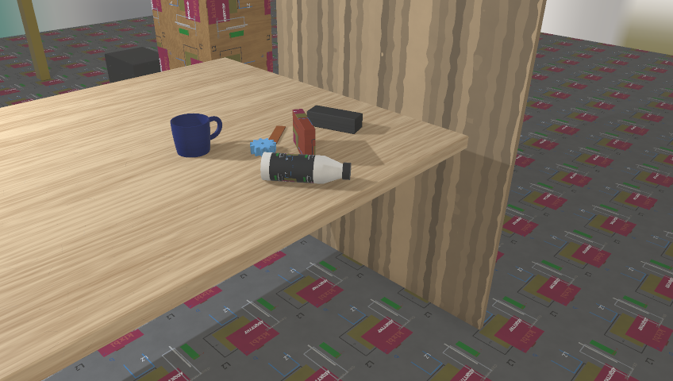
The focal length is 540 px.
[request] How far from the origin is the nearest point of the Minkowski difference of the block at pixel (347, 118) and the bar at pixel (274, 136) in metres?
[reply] 0.05 metres
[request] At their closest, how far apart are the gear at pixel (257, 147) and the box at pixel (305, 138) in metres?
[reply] 0.04 metres
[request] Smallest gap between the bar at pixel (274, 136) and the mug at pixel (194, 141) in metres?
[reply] 0.09 metres
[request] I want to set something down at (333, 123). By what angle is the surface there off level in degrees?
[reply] 90°
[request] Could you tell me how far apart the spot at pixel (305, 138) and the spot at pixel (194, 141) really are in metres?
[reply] 0.21 metres
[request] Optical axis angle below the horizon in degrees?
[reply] 29°
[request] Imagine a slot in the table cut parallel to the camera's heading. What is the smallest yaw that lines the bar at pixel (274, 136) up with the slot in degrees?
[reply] 7°
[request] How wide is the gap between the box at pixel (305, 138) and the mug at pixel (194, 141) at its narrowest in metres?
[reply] 0.14 metres
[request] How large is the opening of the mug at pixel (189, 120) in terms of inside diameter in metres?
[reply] 0.07 metres
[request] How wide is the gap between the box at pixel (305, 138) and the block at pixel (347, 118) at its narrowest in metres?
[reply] 0.07 metres
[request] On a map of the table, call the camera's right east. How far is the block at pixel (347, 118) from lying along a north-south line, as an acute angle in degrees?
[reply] 66°
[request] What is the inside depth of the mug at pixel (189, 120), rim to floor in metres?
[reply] 0.06 metres
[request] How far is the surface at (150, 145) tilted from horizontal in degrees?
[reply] 0°
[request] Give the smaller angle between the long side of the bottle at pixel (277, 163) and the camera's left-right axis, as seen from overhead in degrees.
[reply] 6°
